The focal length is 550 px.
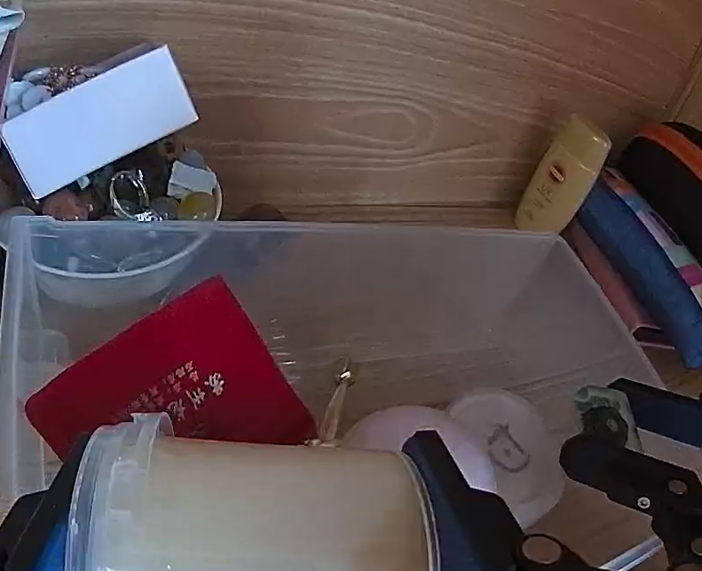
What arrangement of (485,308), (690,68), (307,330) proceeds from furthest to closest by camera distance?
1. (690,68)
2. (485,308)
3. (307,330)

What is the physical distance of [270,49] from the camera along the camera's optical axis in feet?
0.86

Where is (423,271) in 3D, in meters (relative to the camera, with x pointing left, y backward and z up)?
(-0.034, -0.253, 0.007)

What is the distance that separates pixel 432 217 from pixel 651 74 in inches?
9.48

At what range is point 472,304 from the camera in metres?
0.29

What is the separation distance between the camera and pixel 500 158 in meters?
0.40

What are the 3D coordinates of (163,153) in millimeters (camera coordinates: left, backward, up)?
(83, -231, 61)

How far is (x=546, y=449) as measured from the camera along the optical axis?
0.730 ft

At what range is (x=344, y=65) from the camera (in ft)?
0.94

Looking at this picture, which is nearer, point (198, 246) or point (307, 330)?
point (198, 246)

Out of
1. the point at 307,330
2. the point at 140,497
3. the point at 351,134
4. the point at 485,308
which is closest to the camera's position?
the point at 140,497

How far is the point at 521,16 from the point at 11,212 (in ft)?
1.01

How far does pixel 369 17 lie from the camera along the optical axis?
0.27m

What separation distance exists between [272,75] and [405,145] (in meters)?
0.11

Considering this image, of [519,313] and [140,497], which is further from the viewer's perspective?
[519,313]

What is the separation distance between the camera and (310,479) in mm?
93

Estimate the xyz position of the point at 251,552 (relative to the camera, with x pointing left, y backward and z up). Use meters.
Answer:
(0.015, -0.081, -0.044)

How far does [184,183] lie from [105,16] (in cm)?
9.1

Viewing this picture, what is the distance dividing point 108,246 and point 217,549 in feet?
0.44

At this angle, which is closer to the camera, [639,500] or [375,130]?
[639,500]

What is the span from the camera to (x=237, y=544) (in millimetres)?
81

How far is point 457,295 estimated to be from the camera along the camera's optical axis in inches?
10.93

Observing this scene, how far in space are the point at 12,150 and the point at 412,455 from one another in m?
0.17
